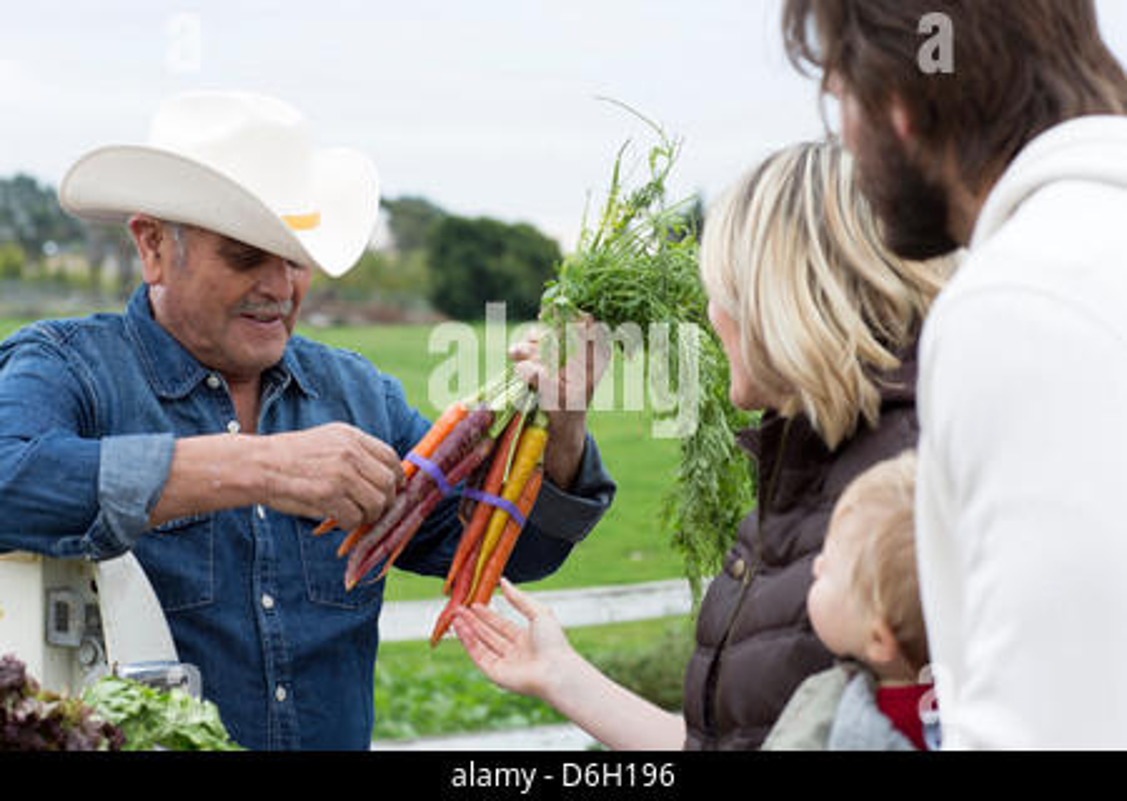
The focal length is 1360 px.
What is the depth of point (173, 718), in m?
2.277
